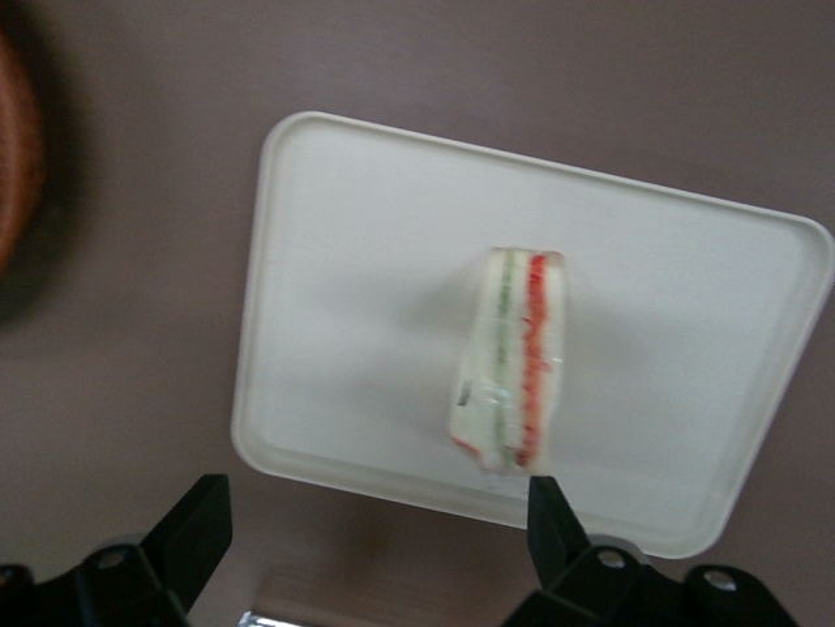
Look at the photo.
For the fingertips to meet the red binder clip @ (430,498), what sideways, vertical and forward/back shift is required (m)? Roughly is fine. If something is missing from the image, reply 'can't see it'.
can't see it

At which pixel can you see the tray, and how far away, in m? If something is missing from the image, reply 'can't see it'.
(354,289), 0.36 metres

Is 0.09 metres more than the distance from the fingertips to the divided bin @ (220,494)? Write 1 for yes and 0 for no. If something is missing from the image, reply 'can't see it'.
can't see it

